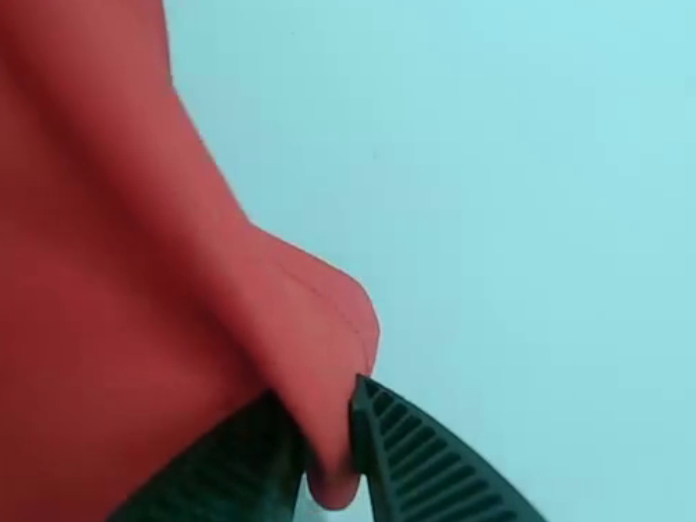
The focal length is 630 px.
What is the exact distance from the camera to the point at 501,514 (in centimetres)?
8.9

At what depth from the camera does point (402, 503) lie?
92mm

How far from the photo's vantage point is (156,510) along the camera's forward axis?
0.089m

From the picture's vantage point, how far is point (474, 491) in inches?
3.70

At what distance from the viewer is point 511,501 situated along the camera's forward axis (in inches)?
3.58
